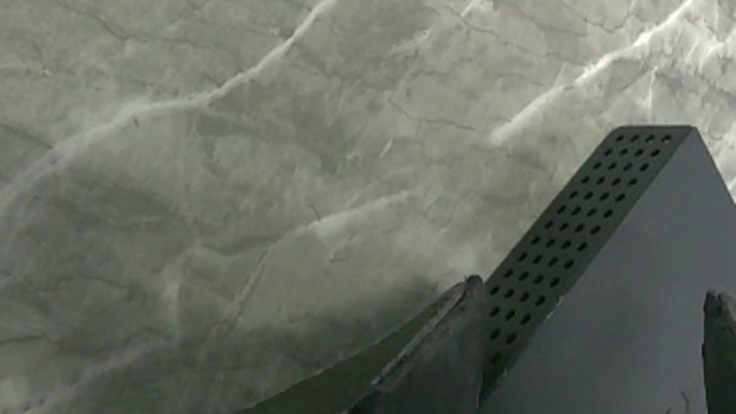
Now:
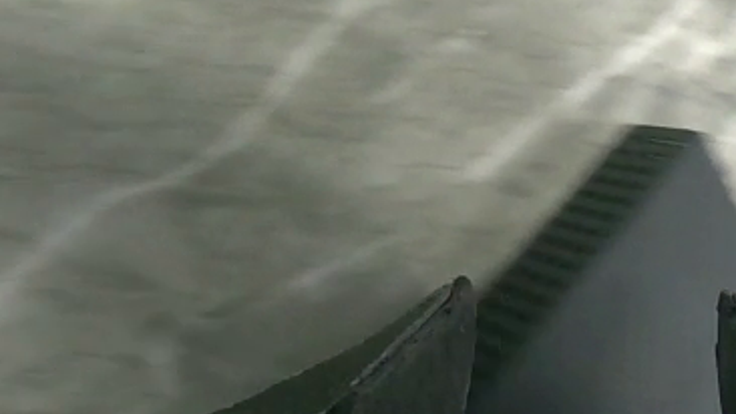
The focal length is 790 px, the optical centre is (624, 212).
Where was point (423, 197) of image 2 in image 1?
[441, 155]
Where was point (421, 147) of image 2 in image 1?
[441, 103]
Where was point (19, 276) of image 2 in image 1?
[30, 181]
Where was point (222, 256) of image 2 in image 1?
[240, 188]
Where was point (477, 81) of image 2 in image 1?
[497, 45]
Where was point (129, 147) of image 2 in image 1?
[155, 61]
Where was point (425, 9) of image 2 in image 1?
out of view
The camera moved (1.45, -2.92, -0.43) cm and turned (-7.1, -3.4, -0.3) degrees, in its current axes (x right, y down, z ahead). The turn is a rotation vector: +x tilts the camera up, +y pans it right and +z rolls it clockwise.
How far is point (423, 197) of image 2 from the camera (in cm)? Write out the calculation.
Match in image 1: (441, 155)
Lens distortion: small
Without the rotation = (441, 155) rotated by (7.1, 3.4, 0.3) degrees = (488, 56)
Parallax in y = 56 - 197 = -141 px
Pixels from centre = 56 - 212 = -156 px
Depth = (focal length * move down - pixels from centre * move ahead) / parallax = (790 * (-2.92) - (-156) * (-0.43)) / (-141) = (-2306.8 - 67.08) / (-141) = -2373.88 / (-141) = 16.8 cm
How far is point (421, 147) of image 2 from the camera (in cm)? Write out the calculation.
Match in image 1: (441, 103)
Lens distortion: small
Without the rotation = (441, 103) rotated by (7.1, 3.4, 0.3) degrees = (487, 2)
Parallax in y = 2 - 147 = -145 px
Pixels from centre = 2 - 212 = -210 px
Depth = (focal length * move down - pixels from centre * move ahead) / parallax = (790 * (-2.92) - (-210) * (-0.43)) / (-145) = (-2306.8 - 90.3) / (-145) = -2397.1 / (-145) = 16.5 cm
